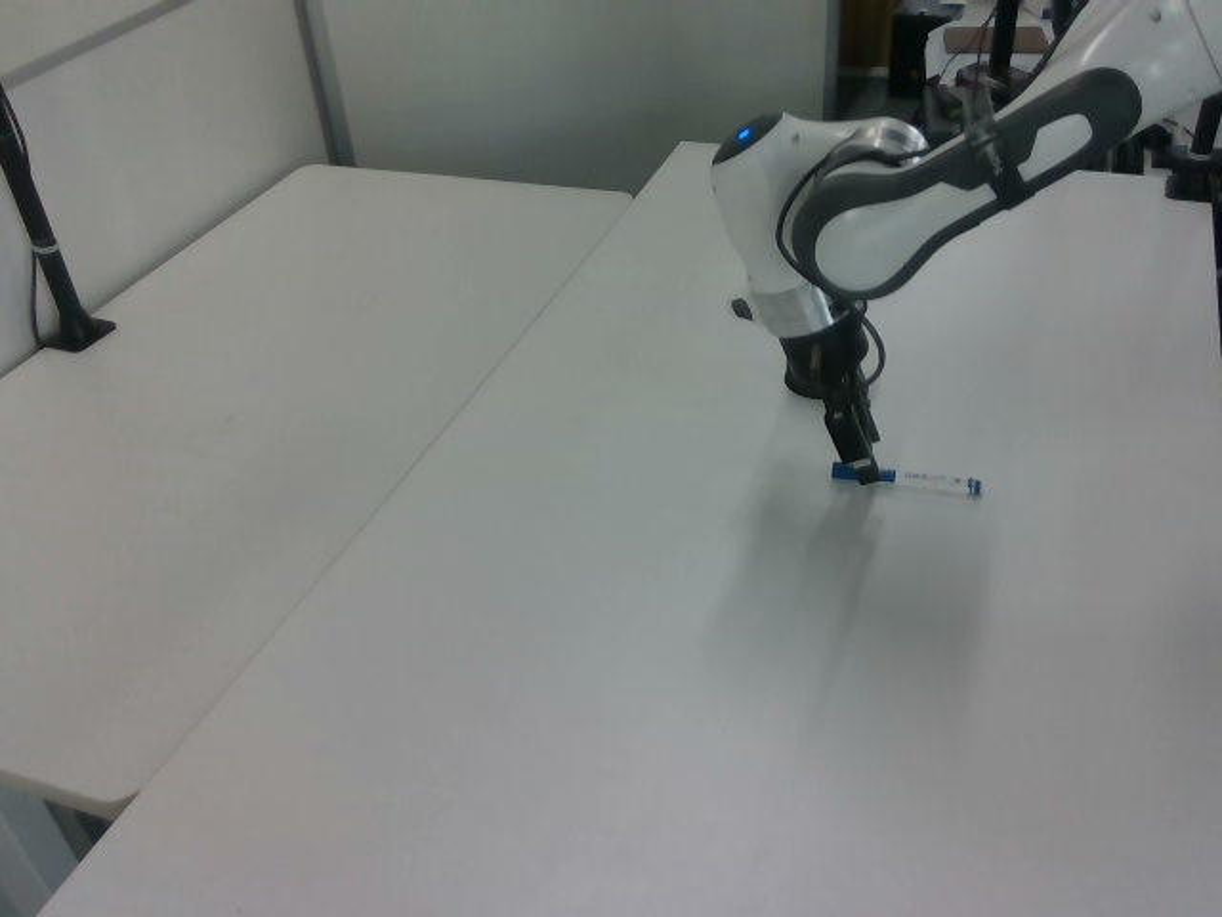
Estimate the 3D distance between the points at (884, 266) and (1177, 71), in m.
0.23
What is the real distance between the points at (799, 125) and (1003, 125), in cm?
18.7
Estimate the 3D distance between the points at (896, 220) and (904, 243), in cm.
1.9
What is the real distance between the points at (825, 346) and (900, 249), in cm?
18.1
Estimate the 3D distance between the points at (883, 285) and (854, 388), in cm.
19.9
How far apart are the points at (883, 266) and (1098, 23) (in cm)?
22.0
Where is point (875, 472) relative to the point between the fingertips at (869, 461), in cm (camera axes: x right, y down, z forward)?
-0.3, 1.1, -3.8
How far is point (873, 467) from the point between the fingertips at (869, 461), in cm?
4.2
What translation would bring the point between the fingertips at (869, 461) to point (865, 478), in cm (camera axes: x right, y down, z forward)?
-1.2, 1.6, -3.9
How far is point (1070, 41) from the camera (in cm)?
83.0
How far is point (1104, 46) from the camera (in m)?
0.81
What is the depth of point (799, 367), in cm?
107.1
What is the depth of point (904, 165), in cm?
91.1
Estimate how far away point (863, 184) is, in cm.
86.7
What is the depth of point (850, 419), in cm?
104.6
